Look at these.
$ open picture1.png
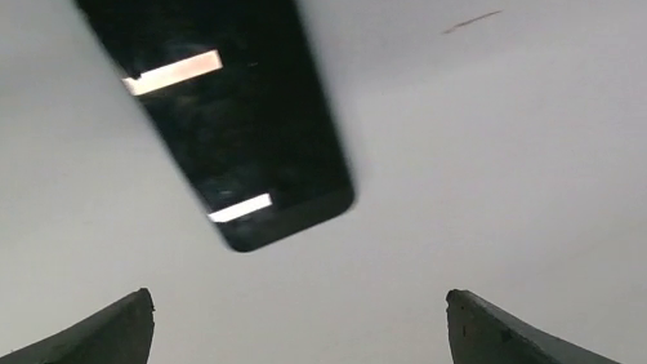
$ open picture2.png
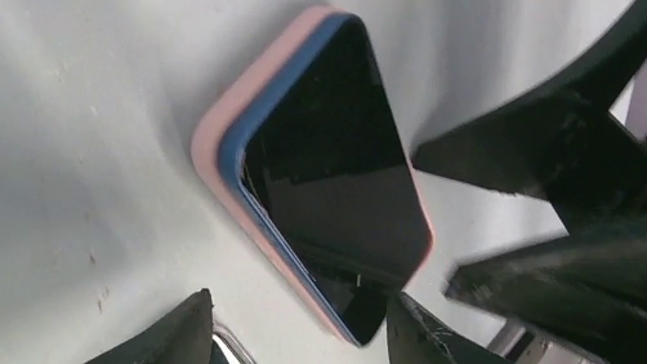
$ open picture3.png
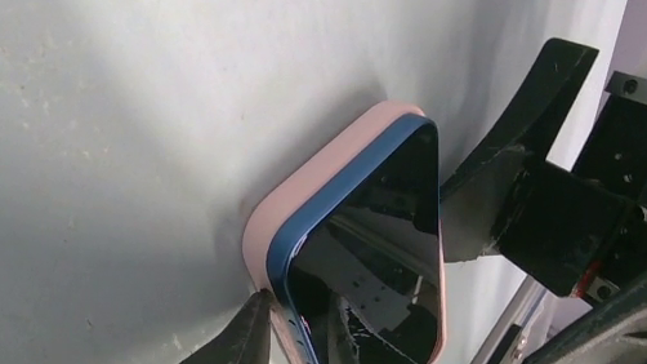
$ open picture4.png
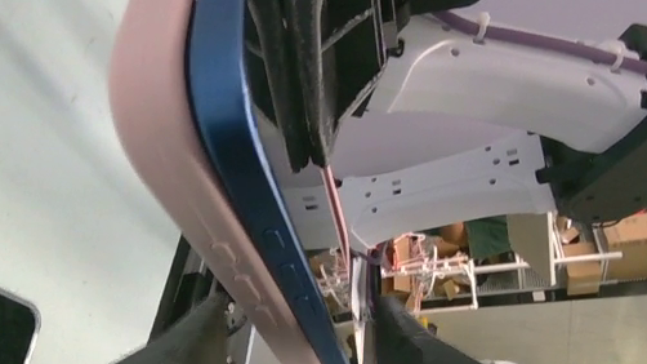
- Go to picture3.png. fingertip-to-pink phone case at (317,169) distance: 4.0cm.
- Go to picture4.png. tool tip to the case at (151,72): 9.0cm.
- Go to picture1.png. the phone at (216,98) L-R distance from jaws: Left 3.2cm.
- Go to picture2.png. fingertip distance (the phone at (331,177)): 5.4cm.
